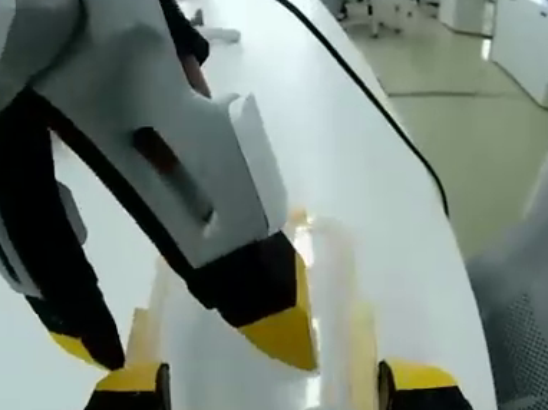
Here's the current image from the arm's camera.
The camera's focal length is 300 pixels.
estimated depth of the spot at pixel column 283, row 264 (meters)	0.078
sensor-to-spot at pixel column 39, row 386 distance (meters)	0.182
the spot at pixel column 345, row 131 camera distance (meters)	0.331
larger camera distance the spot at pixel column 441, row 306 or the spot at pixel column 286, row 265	spot at pixel column 441, row 306
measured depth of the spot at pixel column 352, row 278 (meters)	0.216
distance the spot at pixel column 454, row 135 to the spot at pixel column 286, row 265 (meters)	1.837
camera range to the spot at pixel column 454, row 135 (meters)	1.526
